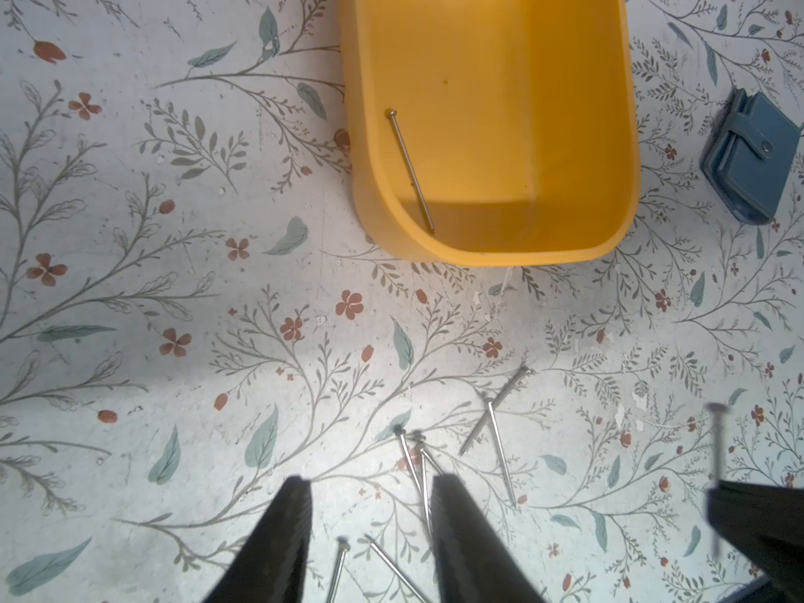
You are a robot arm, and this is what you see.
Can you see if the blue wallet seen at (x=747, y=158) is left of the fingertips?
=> no
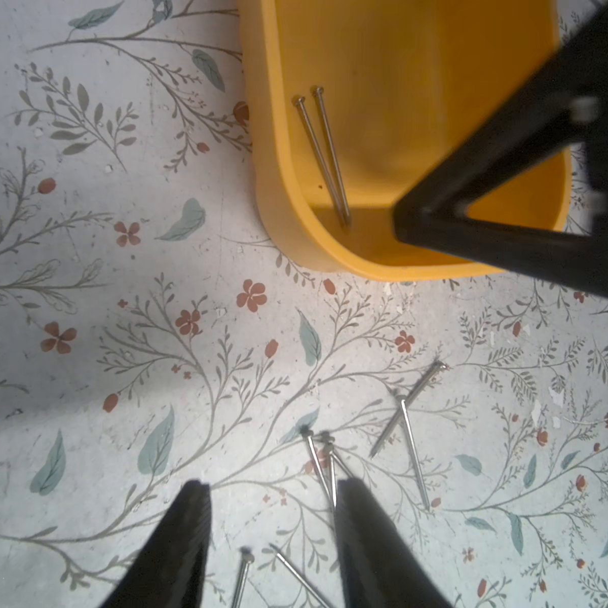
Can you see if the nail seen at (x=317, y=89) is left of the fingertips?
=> no
